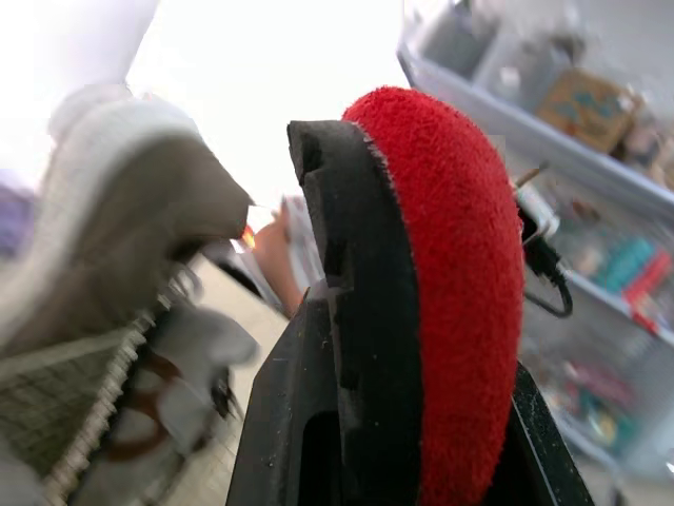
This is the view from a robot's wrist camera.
Is it the case that pixel column 149, row 384 is closer to the camera than pixel column 281, row 370? Answer yes or no. Answer: no
What's the z-distance of pixel column 134, row 400 from the camera? A rough figure will do. Answer: Close to 0.23 m.
Give the depth of pixel column 80, row 227 relative to the camera. A rough figure will do. Answer: Depth: 0.22 m.
Is pixel column 35, row 380 in excess of 0.09 m from the lens? Answer yes or no. Answer: yes
How far is pixel column 101, row 217 from me, looking through this camera? A rough figure will do. Answer: I'd say 0.22 m.
What depth does the camera see pixel column 240, row 189 at? A rough figure will do. Answer: 0.24 m.
